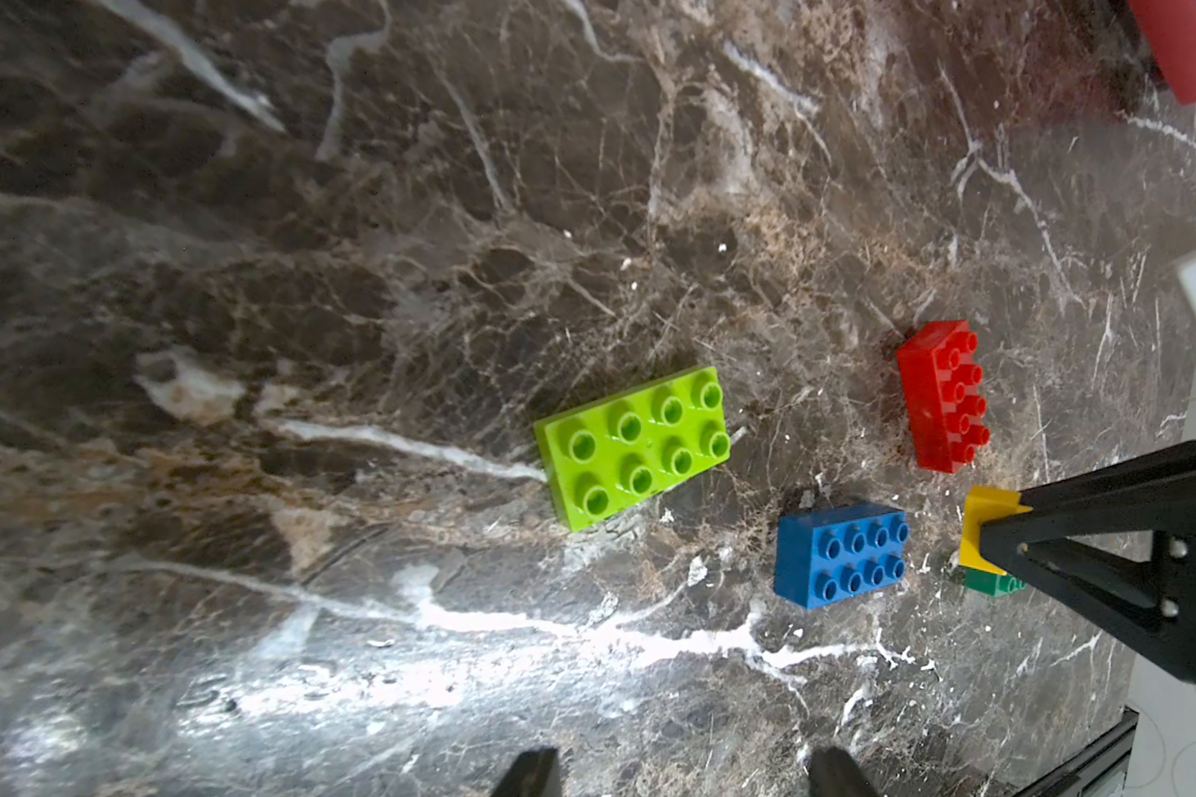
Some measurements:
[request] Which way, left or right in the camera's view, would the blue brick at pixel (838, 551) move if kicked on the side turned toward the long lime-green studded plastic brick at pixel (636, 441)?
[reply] right
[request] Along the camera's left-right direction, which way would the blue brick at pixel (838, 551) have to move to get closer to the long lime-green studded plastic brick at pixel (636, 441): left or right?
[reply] left
